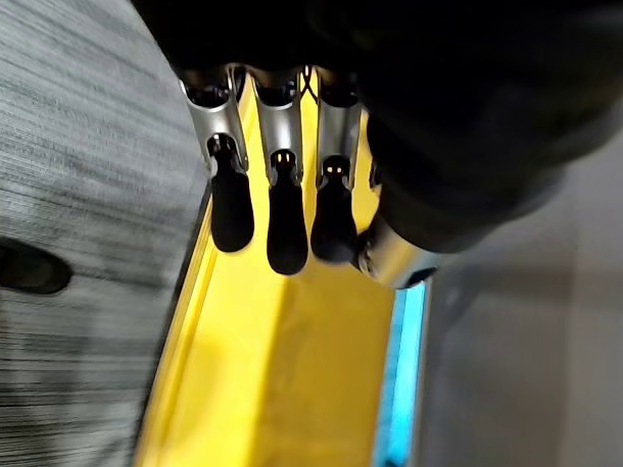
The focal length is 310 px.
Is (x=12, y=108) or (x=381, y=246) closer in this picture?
(x=381, y=246)

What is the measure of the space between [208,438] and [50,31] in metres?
0.68

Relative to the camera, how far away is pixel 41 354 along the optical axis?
0.48 metres

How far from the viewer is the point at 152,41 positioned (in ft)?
2.02

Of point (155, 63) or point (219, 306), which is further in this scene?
point (155, 63)

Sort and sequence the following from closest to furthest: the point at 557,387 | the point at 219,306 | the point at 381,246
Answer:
1. the point at 381,246
2. the point at 219,306
3. the point at 557,387

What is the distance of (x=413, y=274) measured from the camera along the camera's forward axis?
0.327ft

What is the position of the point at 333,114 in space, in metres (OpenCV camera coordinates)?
(0.009, -0.047, 0.123)

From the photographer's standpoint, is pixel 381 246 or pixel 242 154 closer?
pixel 381 246

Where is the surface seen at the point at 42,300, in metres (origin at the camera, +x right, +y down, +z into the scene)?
(-0.420, 0.105, 0.492)

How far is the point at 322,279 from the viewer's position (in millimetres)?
549

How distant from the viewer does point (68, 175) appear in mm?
520

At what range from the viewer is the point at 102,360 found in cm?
53.7

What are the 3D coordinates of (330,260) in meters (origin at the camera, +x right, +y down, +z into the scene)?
(0.008, 0.012, 0.132)

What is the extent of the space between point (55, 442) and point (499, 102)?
0.71 m

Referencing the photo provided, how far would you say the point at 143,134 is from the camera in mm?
595

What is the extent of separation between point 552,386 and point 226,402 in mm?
648

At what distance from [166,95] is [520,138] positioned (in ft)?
2.31

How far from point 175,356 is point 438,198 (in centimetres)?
46.2

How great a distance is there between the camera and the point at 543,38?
4.0 cm

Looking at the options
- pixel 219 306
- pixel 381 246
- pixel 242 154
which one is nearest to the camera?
pixel 381 246

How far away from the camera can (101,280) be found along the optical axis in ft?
1.78

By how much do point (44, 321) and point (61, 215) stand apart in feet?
0.55
